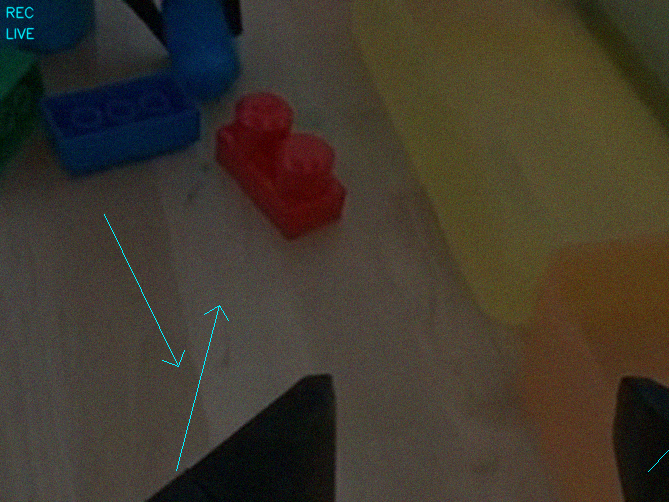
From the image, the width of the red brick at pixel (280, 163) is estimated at four centimetres.
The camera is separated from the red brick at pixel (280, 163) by thirty-four centimetres.
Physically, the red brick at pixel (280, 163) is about six centimetres in length.
